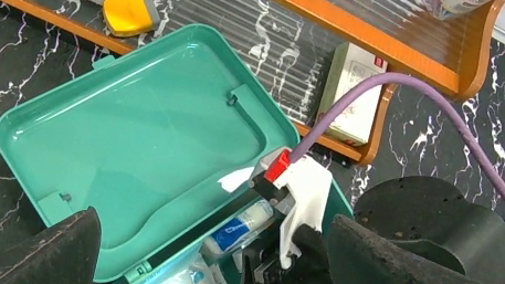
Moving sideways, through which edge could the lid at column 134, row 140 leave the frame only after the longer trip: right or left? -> right
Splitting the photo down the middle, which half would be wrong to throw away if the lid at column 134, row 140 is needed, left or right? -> left
